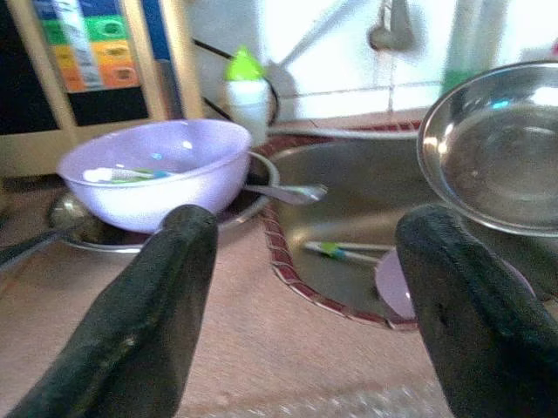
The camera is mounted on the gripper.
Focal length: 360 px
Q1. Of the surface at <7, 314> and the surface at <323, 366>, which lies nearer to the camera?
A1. The surface at <323, 366>.

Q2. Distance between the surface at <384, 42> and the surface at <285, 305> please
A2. It's about 40.9cm.

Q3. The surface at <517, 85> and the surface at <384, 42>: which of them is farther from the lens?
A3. The surface at <384, 42> is farther.

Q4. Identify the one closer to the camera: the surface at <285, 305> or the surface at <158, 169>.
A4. The surface at <285, 305>, I think.

